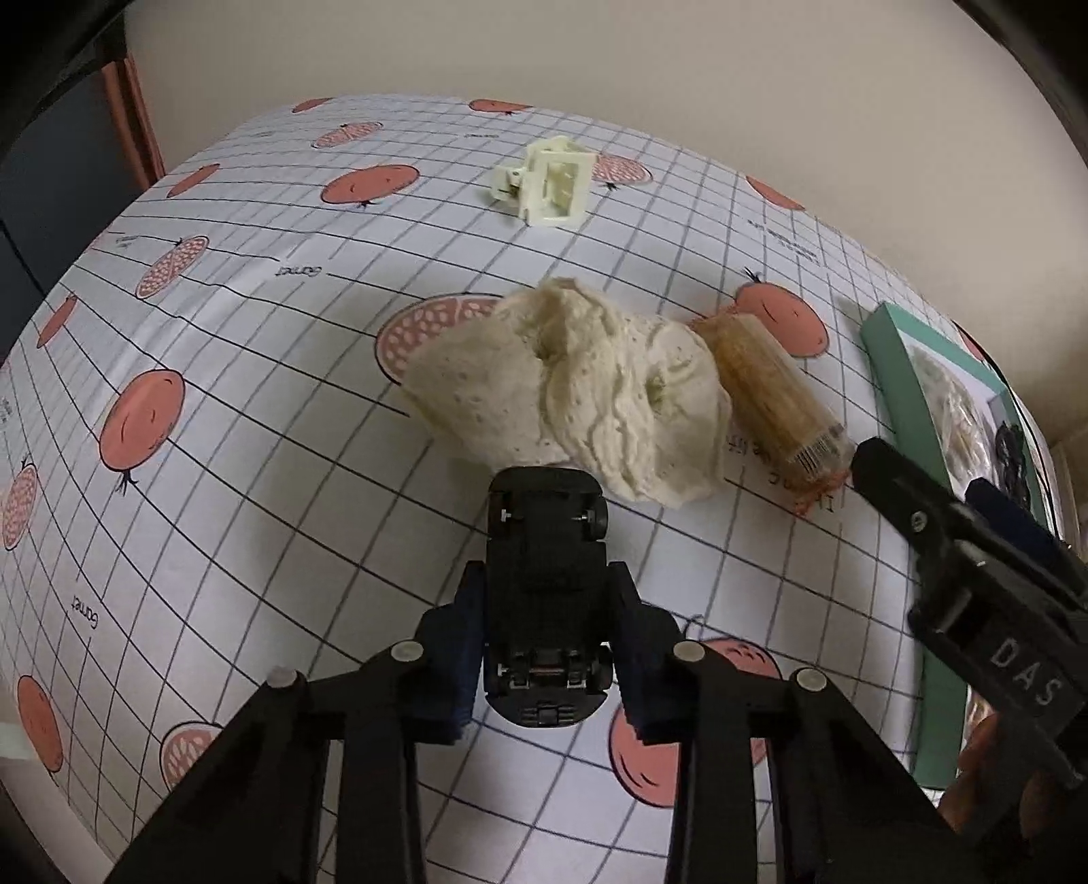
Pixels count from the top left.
[INFO] the black toy car breadth (centimeters): 3
[INFO] the orange fringe depth from viewpoint (centimeters): 14
[INFO] greater camera distance (the tablecloth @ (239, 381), the black toy car): tablecloth
[INFO] spatial distance the tablecloth to the black toy car @ (545, 579) (centimeters): 16
